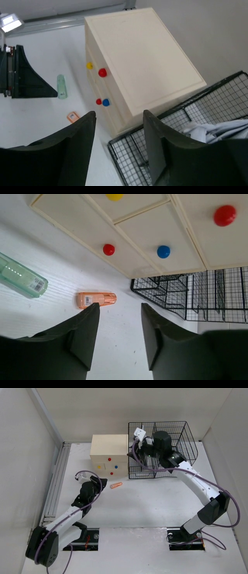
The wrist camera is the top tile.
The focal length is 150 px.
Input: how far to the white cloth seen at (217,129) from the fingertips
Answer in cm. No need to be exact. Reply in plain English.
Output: Distance from the claw tips to the white cloth seen at (217,129) is estimated at 19 cm.
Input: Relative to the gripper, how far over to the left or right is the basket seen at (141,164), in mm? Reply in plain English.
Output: Taken left-right from the claw, the basket seen at (141,164) is located 53 mm right.
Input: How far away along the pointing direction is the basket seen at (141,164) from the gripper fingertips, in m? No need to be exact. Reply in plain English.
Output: In the pointing direction, the distance still to close between the jaws and the basket seen at (141,164) is 0.04 m.
